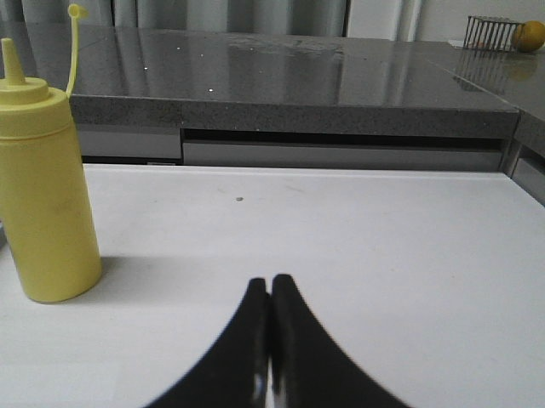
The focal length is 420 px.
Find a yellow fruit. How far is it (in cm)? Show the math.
Position in the image: (530, 36)
Edges: (529, 21), (529, 52)
Size in the image = 52 − 21 = 31 px
Physical size ≈ 6.9 cm
Depth = focal length × physical size ÷ size in the image = 420 × 6.9 ÷ 31 = 93.5 cm
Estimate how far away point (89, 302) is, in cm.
34.7
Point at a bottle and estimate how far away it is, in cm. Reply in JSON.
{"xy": [48, 187], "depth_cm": 30.0}
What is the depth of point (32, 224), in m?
0.308
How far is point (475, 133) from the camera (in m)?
0.569
